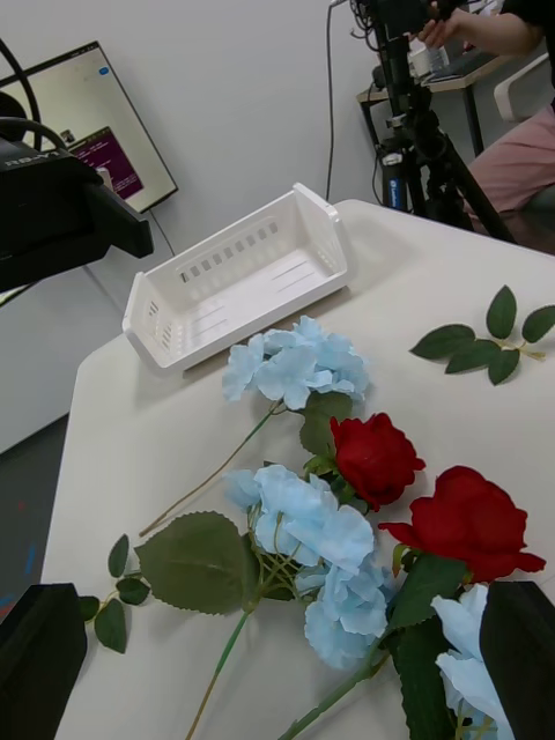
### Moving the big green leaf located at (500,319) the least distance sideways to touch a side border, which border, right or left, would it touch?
Right

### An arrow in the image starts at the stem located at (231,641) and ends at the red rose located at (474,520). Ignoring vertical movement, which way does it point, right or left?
Right

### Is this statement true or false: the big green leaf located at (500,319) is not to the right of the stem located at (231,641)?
False

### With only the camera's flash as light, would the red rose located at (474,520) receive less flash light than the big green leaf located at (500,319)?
No

